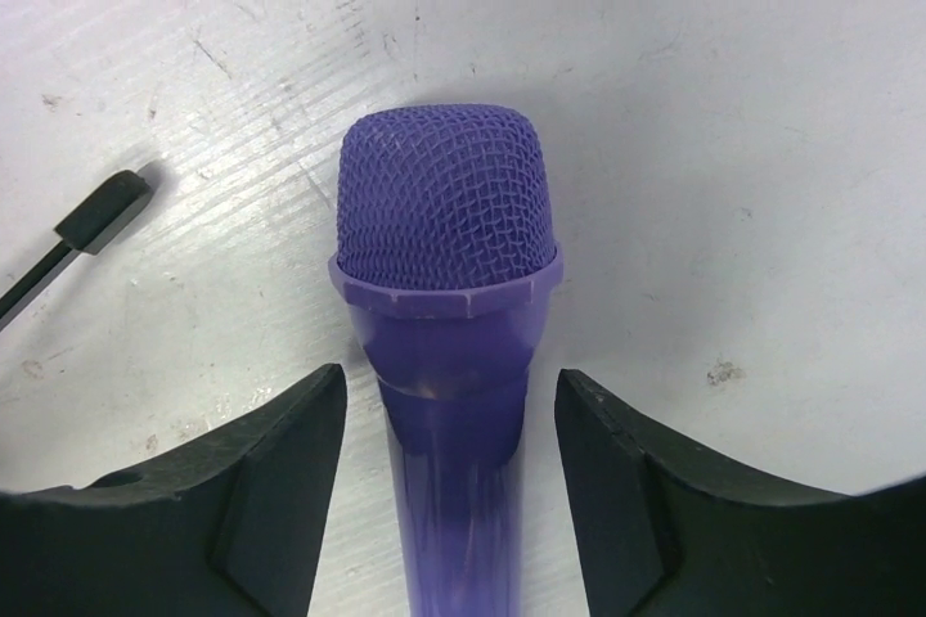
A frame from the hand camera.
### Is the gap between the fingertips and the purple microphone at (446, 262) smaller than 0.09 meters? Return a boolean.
true

